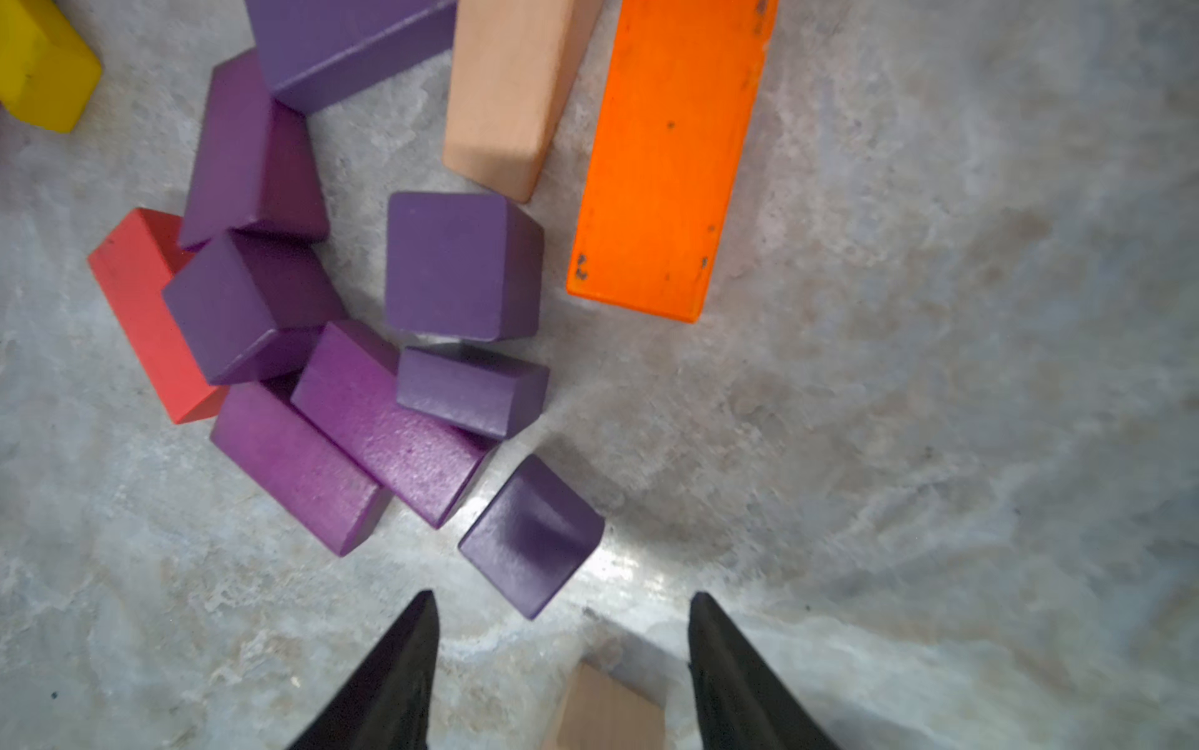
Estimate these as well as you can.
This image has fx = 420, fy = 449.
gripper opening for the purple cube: 32 mm
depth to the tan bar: 121 mm
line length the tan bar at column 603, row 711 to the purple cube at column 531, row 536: 55 mm
